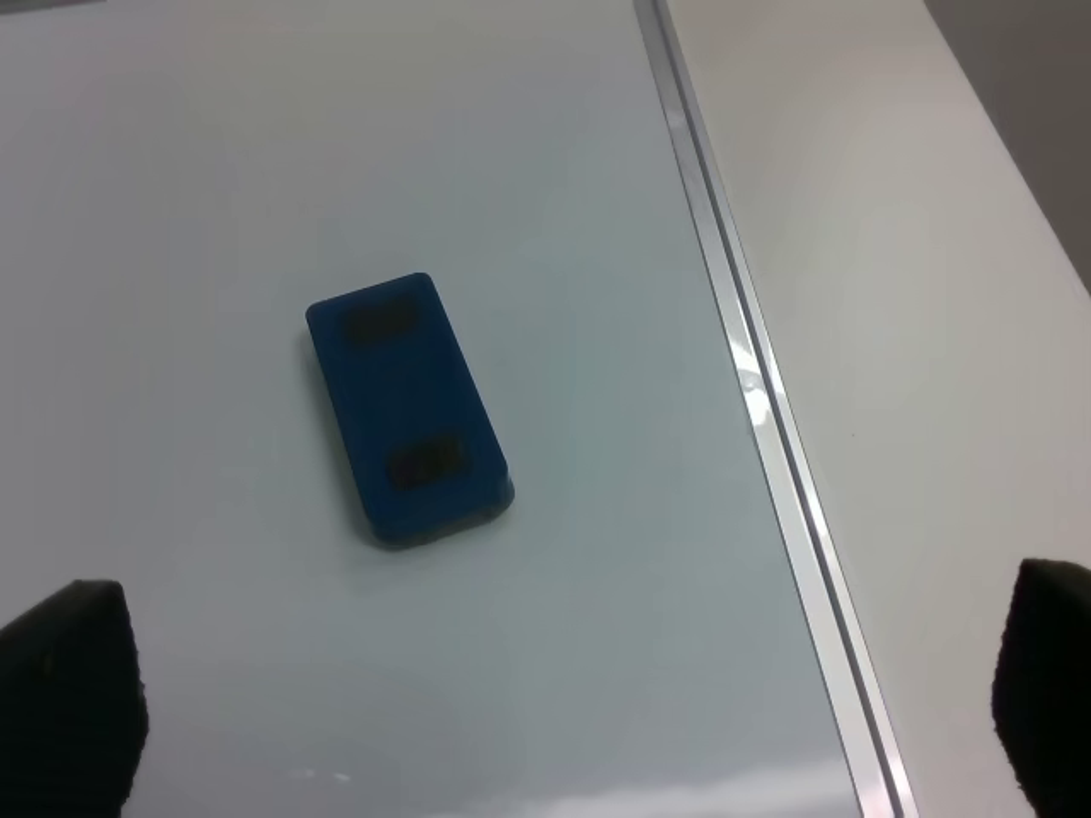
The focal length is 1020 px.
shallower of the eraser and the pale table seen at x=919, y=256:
The eraser.
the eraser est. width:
6 cm.
